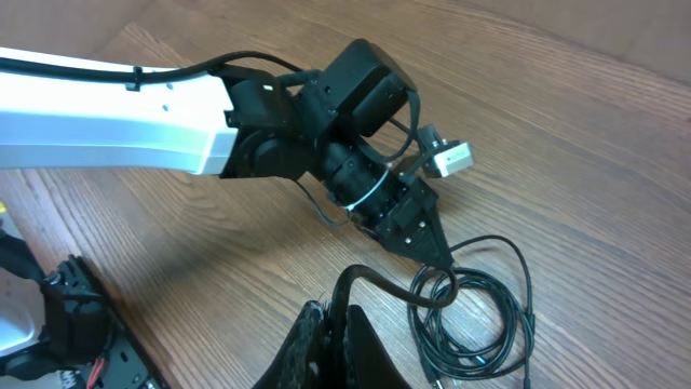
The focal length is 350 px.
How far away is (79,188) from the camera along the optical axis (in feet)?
2.028

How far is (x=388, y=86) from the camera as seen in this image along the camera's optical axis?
0.271 metres

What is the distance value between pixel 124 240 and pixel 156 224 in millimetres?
57

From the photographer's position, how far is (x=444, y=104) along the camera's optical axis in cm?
53.3

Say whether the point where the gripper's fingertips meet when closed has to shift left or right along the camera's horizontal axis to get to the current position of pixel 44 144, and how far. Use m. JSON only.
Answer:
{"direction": "left", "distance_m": 0.157}

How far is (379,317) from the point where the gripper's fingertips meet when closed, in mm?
361

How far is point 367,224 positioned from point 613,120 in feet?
1.285

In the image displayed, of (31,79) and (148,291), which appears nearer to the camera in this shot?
(31,79)

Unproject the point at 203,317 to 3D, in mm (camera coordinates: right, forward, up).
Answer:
(-191, 478, -171)

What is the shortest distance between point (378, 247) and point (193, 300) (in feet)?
0.886

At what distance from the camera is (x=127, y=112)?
0.636 feet

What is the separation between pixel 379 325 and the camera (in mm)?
428

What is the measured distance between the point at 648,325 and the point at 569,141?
0.771ft

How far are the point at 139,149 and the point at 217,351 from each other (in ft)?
1.118

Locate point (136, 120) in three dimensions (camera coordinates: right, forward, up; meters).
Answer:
(-0.117, 0.197, 0.041)

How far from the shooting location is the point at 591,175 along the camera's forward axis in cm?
44.6

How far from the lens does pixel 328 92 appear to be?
28.1 centimetres

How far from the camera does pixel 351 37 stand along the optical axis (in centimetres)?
62.7

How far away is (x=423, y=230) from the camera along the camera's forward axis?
331 millimetres

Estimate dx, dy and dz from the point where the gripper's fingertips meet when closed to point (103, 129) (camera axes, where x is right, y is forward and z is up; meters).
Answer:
(-0.132, 0.097, 0.070)

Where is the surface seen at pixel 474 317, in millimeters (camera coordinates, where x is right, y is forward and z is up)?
(156, 411, -147)

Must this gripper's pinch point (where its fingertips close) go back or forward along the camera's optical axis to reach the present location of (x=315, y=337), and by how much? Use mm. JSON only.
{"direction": "back", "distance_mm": 20}

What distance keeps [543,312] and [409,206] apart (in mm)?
224

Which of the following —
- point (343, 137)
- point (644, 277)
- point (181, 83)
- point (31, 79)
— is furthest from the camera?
point (644, 277)

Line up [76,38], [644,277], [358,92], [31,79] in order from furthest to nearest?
[76,38] > [644,277] > [358,92] > [31,79]

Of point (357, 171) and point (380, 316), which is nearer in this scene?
point (357, 171)
